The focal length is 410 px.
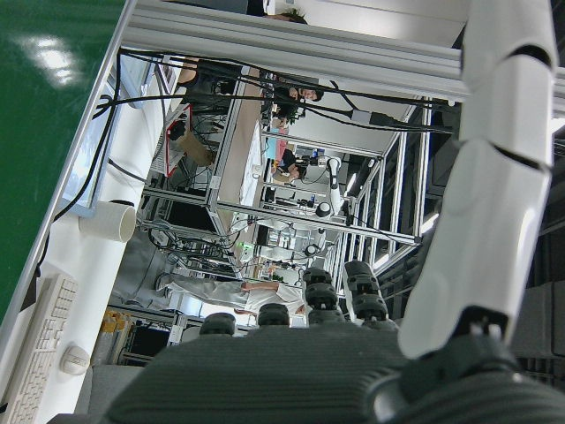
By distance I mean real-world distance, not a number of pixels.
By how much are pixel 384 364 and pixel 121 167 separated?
1070 millimetres

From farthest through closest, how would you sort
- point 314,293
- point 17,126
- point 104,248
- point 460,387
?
point 104,248 → point 17,126 → point 314,293 → point 460,387

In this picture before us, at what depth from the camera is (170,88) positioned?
124.9 cm

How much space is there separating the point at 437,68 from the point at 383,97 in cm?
9.8

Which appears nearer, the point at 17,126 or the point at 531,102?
the point at 531,102

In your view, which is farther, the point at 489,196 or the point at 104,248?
the point at 104,248

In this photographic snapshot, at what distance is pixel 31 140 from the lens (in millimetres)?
272

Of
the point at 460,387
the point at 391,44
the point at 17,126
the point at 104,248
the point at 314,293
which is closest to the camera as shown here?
the point at 460,387

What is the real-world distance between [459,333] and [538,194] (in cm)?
2.7

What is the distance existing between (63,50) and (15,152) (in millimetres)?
84

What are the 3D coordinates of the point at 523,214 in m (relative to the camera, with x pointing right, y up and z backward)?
(0.040, 0.000, -0.069)

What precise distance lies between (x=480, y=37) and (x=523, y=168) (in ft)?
0.097

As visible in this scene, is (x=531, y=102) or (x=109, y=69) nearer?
(x=531, y=102)

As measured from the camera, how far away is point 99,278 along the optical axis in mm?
1042

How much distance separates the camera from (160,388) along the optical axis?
0.257 ft

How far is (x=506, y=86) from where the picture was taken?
7.5 cm

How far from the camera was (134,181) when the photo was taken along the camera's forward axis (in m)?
1.150

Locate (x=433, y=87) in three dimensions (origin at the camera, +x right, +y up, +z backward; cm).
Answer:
(19.3, 16.6, -53.1)

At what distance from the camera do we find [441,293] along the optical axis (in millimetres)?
73

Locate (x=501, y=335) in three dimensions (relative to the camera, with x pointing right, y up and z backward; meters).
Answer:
(0.036, -0.020, -0.068)

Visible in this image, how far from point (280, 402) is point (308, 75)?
51.3cm

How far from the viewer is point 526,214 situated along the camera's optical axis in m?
0.069

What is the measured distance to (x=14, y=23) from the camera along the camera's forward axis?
237 mm
